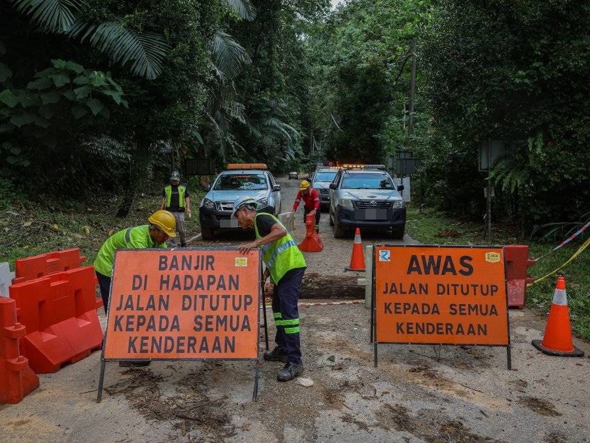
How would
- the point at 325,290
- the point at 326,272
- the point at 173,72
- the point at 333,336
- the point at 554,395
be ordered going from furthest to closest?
the point at 173,72 → the point at 326,272 → the point at 325,290 → the point at 333,336 → the point at 554,395

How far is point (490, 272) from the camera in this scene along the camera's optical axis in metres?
4.74

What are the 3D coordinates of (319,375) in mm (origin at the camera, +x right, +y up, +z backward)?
(222, -1397, -4373)

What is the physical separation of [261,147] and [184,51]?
79.9 feet

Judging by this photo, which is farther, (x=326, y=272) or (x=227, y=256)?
(x=326, y=272)

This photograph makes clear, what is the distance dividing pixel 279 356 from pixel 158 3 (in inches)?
368

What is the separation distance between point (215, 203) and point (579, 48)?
8262 millimetres

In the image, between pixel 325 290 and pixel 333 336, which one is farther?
pixel 325 290

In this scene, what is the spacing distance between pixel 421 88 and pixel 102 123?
8.16 m

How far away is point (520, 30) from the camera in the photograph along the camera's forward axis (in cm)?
992

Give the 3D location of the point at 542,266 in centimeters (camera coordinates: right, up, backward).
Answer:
(411, -75, -798)

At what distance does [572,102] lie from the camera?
972 centimetres

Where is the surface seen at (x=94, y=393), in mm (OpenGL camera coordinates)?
(-1683, -1442, -4083)

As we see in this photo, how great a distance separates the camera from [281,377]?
4.23 m

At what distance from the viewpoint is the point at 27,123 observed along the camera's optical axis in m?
10.5

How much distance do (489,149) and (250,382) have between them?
8.27m

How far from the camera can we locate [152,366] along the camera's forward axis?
465 cm

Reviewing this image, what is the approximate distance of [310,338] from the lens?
535 centimetres

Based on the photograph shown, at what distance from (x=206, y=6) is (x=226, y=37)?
5137mm

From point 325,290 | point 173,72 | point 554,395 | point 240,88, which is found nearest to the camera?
point 554,395

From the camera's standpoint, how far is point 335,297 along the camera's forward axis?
22.9ft

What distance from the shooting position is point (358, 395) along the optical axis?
399 centimetres

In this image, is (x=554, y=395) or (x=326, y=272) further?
(x=326, y=272)
